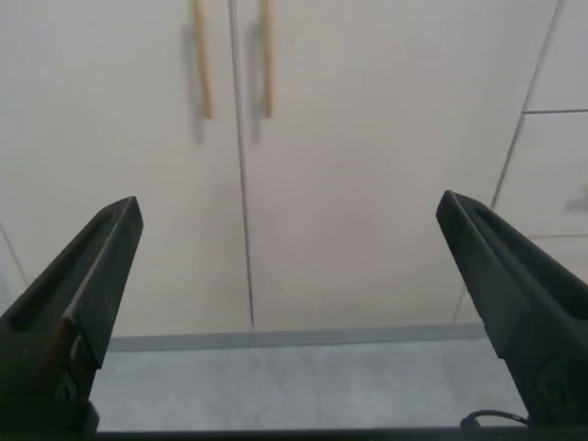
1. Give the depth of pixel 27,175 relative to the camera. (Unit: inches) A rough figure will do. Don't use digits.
Twenty-one inches
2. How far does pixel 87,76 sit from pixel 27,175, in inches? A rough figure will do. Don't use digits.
Seven inches
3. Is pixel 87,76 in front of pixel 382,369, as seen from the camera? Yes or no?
Yes
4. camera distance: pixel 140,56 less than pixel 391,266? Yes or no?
Yes
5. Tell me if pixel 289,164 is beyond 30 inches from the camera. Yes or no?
No
